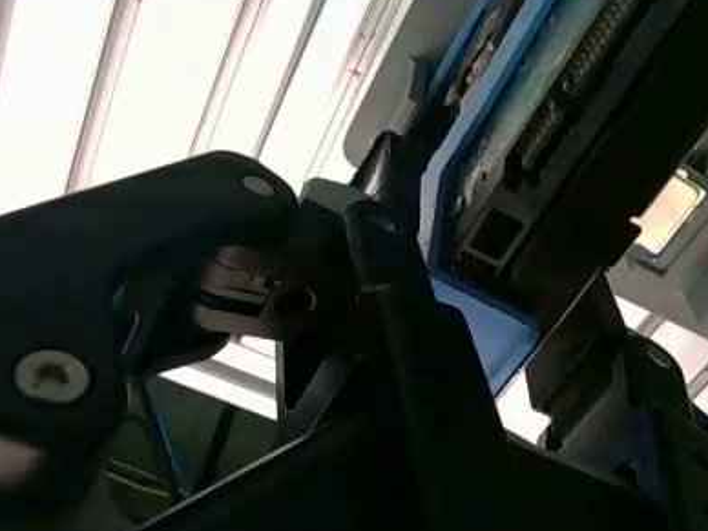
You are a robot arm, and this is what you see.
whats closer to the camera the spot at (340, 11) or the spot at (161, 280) spot at (161, 280)
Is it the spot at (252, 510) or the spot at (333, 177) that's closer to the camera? spot at (252, 510)
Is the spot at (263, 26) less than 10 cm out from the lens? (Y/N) N
